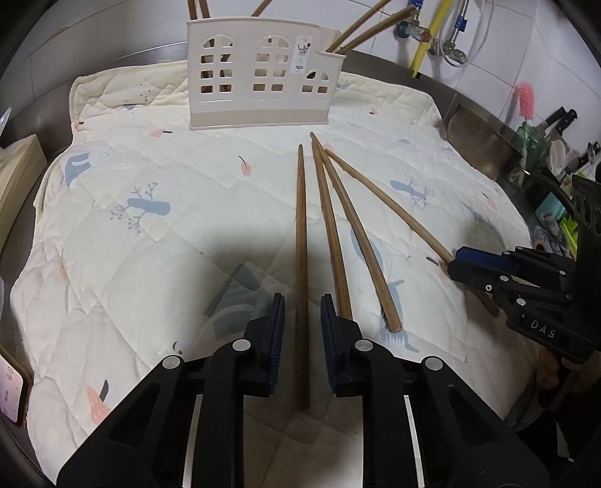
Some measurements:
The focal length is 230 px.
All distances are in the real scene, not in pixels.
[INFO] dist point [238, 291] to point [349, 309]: 6.7 centimeters
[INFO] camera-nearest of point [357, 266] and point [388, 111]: point [357, 266]
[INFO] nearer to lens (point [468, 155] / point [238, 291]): point [238, 291]
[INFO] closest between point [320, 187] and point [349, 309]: point [349, 309]
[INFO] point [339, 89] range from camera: 35.0 centimeters
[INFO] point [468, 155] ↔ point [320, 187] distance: 35.5 centimeters
